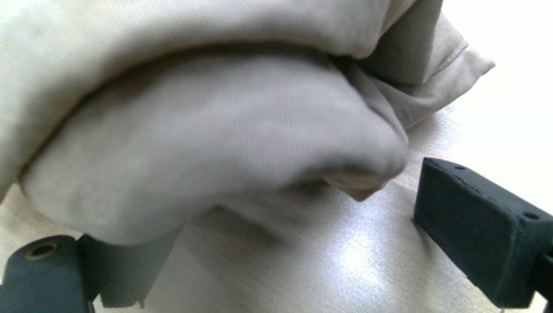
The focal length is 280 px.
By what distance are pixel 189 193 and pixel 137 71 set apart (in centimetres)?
2.3

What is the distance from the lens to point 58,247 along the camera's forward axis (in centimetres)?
6.4

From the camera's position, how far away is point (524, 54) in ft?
0.460

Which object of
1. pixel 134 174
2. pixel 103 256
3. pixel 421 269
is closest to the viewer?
pixel 134 174

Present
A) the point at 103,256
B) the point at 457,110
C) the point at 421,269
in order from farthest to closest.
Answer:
the point at 457,110
the point at 421,269
the point at 103,256

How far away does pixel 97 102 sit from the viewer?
0.051 m

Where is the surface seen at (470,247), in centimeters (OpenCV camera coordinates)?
(4.9, 2.3, 7.0)

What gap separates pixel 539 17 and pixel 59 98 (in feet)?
0.710

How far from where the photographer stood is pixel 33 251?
0.063 metres

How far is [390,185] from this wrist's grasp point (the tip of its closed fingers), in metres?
0.038

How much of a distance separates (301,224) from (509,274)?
0.062 metres

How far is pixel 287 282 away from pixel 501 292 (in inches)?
2.38

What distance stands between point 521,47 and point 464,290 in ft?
0.415

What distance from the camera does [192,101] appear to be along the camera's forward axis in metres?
0.050

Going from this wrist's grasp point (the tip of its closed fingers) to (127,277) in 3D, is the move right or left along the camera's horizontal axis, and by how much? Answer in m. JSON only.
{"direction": "left", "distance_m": 0.050}

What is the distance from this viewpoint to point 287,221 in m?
0.109

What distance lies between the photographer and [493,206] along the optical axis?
0.066 metres

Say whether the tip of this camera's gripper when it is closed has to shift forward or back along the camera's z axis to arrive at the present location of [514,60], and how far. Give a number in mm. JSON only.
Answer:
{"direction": "forward", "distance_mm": 26}

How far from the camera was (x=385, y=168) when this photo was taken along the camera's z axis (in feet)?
0.207

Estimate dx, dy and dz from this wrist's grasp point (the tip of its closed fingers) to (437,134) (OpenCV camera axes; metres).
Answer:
(0.056, -0.017, 0.001)

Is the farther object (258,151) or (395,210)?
(395,210)

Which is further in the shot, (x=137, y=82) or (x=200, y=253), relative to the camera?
(x=200, y=253)

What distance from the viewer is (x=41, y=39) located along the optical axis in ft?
0.149

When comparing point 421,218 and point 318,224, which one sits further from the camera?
point 318,224

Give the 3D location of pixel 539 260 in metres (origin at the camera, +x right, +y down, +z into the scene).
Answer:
(0.057, 0.022, 0.061)

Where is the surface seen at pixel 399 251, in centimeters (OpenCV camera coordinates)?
(4.5, 3.4, 10.3)
